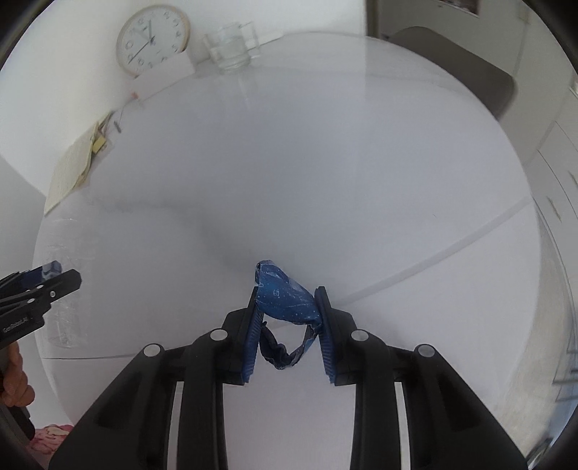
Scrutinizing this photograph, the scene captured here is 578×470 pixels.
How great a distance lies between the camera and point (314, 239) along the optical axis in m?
0.213

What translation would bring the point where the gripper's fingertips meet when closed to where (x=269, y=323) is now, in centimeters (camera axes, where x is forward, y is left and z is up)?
(5.7, 1.8, -3.9)

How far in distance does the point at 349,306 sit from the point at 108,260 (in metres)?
0.322

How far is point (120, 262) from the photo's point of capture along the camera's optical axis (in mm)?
240

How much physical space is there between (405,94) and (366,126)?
15.0 centimetres

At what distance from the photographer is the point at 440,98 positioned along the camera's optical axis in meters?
0.292

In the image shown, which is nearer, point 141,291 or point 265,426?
point 265,426

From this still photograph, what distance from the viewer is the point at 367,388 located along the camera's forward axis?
0.173ft

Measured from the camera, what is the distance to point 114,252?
0.818 ft

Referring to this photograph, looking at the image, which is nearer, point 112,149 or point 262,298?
point 262,298

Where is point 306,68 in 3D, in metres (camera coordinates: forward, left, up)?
(0.380, -0.038, 0.366)

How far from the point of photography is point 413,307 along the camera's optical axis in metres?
0.170

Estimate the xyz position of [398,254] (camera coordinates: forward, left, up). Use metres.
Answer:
(0.192, -0.103, -0.015)

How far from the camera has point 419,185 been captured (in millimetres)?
219

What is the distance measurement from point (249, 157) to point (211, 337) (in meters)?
0.244

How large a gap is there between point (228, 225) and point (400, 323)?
19.5 centimetres

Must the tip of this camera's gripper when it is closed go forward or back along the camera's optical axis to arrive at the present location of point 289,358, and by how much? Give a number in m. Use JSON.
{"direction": "back", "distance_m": 0.019}

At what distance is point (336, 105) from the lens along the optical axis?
0.986ft

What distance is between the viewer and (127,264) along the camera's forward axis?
9.33 inches

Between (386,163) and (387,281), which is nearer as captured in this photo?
(387,281)

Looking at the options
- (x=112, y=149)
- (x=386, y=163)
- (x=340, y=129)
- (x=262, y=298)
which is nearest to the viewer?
(x=262, y=298)

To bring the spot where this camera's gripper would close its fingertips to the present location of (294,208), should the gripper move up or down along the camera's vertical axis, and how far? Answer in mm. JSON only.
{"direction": "up", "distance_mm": 68}

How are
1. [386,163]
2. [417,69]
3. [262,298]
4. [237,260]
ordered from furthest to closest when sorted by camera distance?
[417,69] > [386,163] > [237,260] > [262,298]

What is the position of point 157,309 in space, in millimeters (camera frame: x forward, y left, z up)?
(205, 144, -78)

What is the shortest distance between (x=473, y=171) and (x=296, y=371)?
323mm

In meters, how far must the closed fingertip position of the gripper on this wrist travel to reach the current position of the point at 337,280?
0.076

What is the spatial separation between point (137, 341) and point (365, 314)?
0.805 feet
